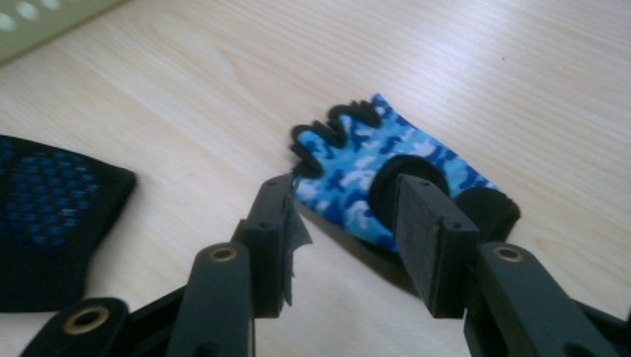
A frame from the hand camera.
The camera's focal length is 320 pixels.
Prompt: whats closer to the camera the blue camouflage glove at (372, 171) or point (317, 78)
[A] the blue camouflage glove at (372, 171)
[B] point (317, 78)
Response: A

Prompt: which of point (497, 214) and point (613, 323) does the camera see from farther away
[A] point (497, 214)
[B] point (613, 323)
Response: A

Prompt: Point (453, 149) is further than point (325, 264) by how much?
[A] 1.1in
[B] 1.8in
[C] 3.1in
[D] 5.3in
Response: B

